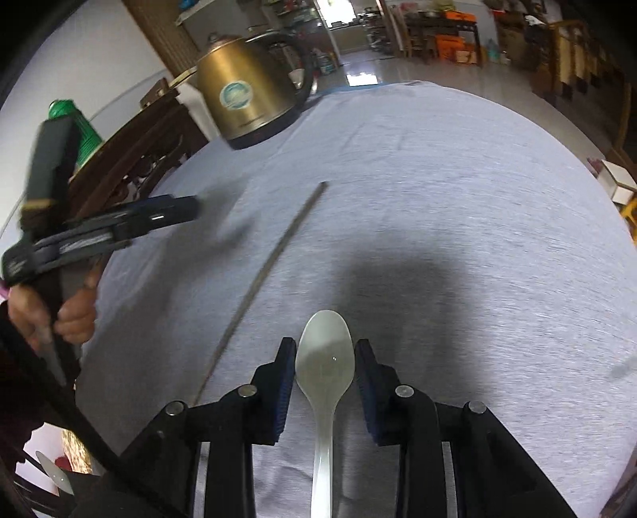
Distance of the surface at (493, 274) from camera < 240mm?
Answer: Yes.
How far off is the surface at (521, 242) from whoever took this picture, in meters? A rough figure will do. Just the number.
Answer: 0.14
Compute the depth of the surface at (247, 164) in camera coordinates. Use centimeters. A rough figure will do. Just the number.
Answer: 32
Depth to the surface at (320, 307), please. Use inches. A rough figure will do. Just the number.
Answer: 7
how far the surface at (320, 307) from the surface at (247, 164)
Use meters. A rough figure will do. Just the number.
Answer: 0.27
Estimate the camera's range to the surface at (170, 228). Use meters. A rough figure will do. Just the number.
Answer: 0.31
